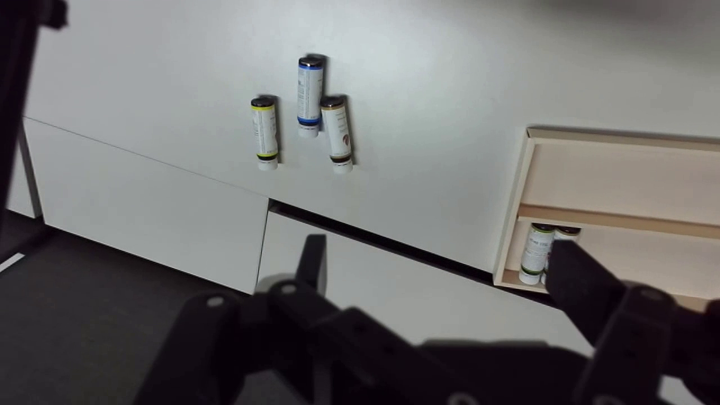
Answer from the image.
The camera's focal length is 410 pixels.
In the actual world, pixel (592, 140) is how far from the blue-banded bottle at (309, 93)? 26.8 centimeters
the depth at the blue-banded bottle at (309, 93)? 40.5 centimeters
Do you think pixel (478, 384) or pixel (253, 259) is closer to the camera? pixel (478, 384)
At what distance from the camera does pixel (313, 86) appear? 40.2 centimeters
